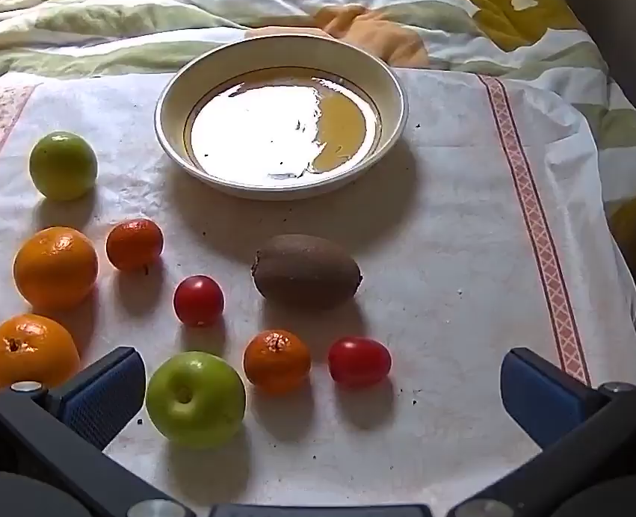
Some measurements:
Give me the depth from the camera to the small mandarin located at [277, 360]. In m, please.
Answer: 0.302
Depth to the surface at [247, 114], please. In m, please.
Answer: 0.456
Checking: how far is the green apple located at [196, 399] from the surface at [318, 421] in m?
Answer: 0.076
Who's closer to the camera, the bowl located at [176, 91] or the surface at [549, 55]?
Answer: bowl located at [176, 91]
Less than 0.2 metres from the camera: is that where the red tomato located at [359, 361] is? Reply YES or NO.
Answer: NO
